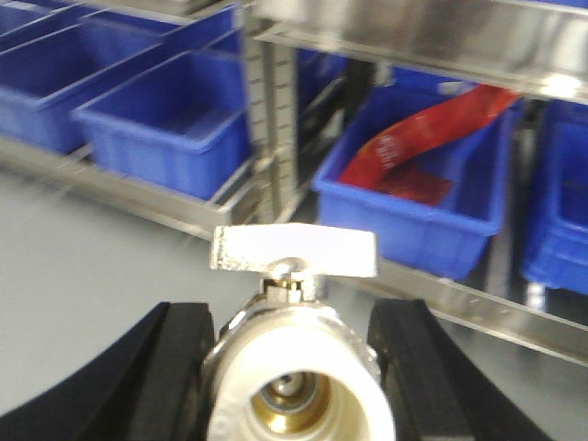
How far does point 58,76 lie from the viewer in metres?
1.55

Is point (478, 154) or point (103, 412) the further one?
point (478, 154)

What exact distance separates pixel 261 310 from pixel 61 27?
1.81m

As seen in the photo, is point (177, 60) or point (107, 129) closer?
point (107, 129)

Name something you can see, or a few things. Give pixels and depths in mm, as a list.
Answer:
- valve (295, 387): 115 mm

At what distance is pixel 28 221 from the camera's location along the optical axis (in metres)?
1.34

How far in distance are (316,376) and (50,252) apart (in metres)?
1.32

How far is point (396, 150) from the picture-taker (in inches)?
43.73

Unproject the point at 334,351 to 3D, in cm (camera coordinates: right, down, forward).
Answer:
(1.1, 3.2, 9.7)

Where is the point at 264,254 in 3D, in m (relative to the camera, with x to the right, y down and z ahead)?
(-0.006, 0.017, 0.139)

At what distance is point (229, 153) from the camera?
1.13m

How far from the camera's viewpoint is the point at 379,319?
106 mm

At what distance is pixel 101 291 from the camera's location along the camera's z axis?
1.16m

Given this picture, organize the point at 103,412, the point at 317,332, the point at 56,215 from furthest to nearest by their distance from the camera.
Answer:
the point at 56,215
the point at 317,332
the point at 103,412

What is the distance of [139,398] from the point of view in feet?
0.28

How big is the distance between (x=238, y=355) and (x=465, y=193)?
115.9cm

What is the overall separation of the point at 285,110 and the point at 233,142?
20.4 cm

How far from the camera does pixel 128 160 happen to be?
46.01 inches
